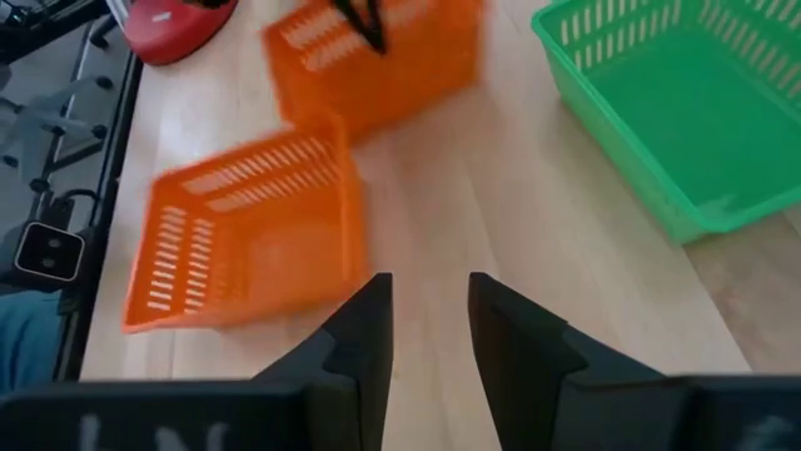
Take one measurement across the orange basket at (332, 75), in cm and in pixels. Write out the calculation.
Actual span ≈ 13.9 cm
Opposite edges: (272, 70), (477, 70)
Span in pixels = 477 - 272 = 205 px
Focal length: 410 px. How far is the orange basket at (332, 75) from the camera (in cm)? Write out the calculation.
Depth = focal length * actual span / span in pixels = 410 * 13.9 / 205 = 27.8 cm
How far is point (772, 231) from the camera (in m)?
0.190
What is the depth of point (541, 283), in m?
0.216
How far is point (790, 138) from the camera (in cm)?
20.3
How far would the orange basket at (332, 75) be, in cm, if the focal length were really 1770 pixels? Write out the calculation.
Depth = focal length * actual span / span in pixels = 1770 * 13.9 / 205 = 120.0 cm
